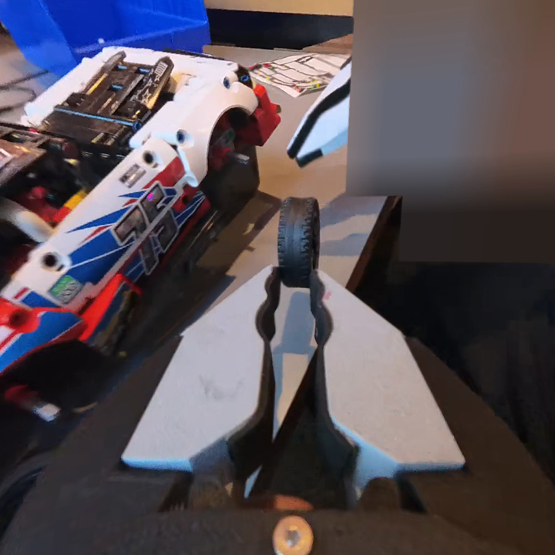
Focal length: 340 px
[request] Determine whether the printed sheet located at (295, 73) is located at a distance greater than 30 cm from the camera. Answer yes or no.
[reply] yes
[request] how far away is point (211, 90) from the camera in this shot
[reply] 18.8 cm
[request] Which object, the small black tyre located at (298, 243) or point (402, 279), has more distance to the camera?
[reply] point (402, 279)
